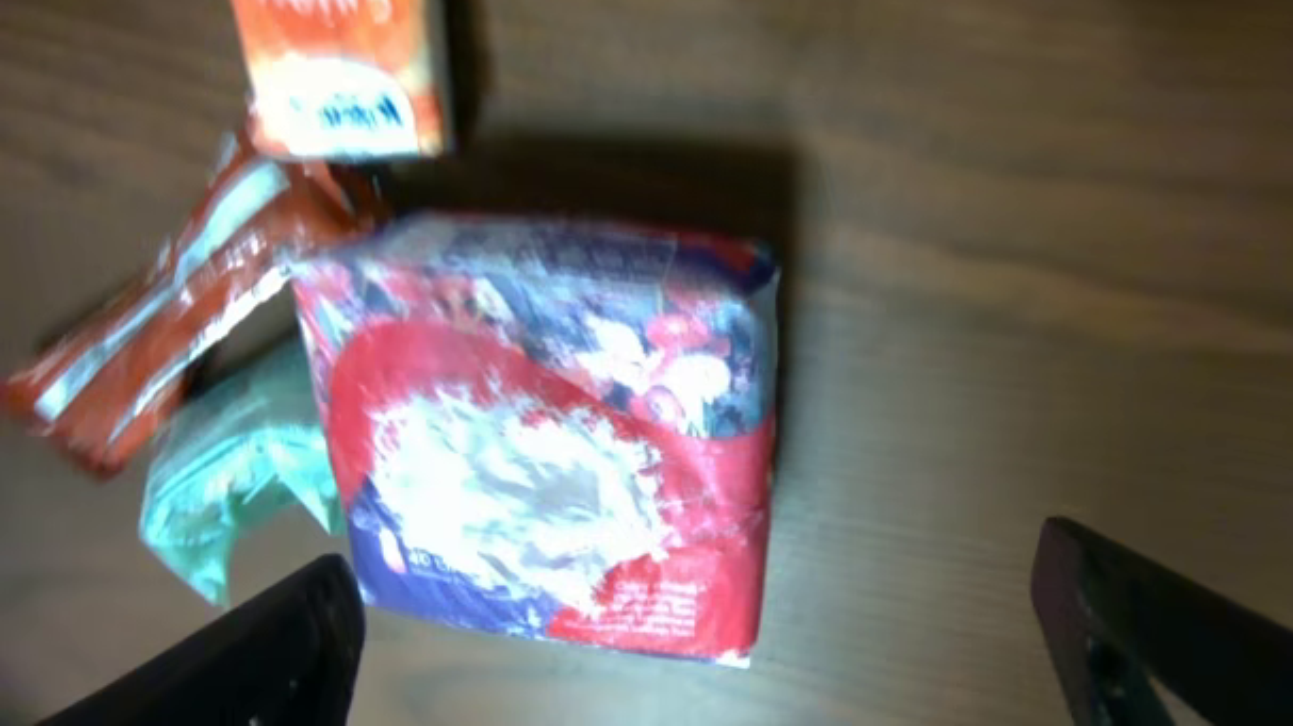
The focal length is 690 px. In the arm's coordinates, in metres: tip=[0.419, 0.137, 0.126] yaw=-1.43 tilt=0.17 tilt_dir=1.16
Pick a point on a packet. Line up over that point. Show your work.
Packet: pixel (542, 354)
Spot straight below the gripper: (724, 377)
Error right in the image ≈ -0.046 m
Error up in the image ≈ 0.003 m
Image right, in the arm's axes = (cos(yaw), sin(yaw)) = (cos(-1.43), sin(-1.43)) = (0.140, -0.990)
Image up, in the arm's axes = (-sin(yaw), cos(yaw)) = (0.990, 0.140)
Move = error right * image right + error up * image up = -0.046 * (0.140, -0.990) + 0.003 * (0.990, 0.140) = (-0.003, 0.046) m
Target = tip + move = (0.419, 0.137) + (-0.003, 0.046) = (0.416, 0.183) m
Length of the move = sqrt((-0.003)^2 + 0.046^2) = 0.046 m
Lined up already (within 0.02 m)? 0.046 >= 0.02, so no
